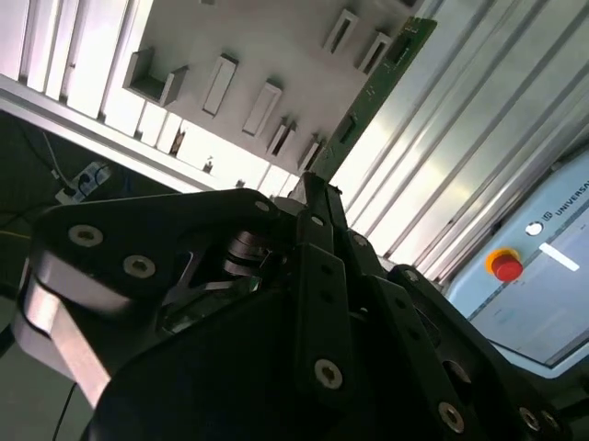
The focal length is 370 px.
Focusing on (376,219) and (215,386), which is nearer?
(215,386)

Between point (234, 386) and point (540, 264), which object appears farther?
point (540, 264)

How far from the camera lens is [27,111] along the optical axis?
0.373 metres

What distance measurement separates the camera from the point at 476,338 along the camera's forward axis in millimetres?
102

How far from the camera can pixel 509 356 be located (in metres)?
0.488

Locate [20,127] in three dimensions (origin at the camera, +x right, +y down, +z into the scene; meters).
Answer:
(-0.924, -0.308, 1.223)

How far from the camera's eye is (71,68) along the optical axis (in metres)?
0.355

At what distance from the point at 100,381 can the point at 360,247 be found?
0.088 metres

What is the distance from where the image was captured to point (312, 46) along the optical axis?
0.331 meters

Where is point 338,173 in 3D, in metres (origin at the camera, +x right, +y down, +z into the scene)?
(0.049, -0.049, 0.401)

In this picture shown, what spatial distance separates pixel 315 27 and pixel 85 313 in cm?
32.1

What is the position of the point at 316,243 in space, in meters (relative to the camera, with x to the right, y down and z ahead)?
(0.007, 0.008, 0.111)

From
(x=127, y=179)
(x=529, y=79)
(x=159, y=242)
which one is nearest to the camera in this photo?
(x=159, y=242)

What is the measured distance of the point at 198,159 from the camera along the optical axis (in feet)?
1.303

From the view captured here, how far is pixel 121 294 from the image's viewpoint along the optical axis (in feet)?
0.221

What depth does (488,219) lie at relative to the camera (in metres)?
0.423

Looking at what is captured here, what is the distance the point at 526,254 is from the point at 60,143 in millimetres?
1393

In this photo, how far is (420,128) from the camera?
0.373m

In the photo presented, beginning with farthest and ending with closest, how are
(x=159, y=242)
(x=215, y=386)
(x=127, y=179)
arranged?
(x=127, y=179), (x=159, y=242), (x=215, y=386)

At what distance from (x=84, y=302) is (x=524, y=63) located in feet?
1.338

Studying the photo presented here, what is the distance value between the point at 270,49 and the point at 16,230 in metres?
1.554

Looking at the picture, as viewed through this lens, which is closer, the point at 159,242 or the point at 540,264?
the point at 159,242

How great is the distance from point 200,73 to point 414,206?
0.269 metres
